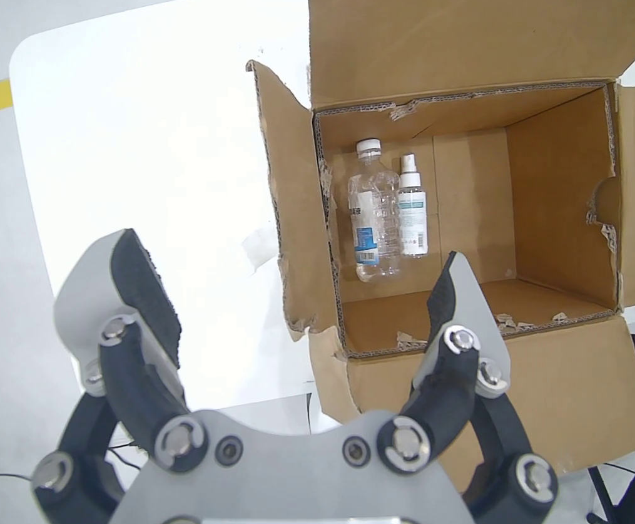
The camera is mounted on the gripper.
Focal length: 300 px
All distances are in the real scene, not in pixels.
- What distance separates the point at (334, 190) from the point at (624, 241)?
- About 32.5cm, straight-line.
- What distance separates the point at (214, 225) from the point at (87, 215)?
- About 18.6cm, straight-line.
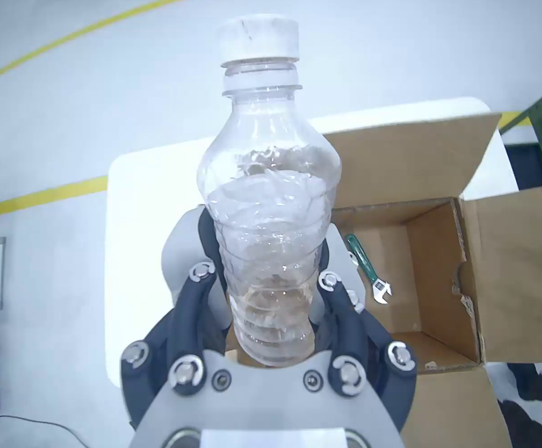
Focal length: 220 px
- What distance separates the point at (250, 327) from the point at (317, 91)?
- About 140.4cm, straight-line.
- What distance separates the point at (325, 302) from the point at (468, 194)?
- About 55.9cm, straight-line.
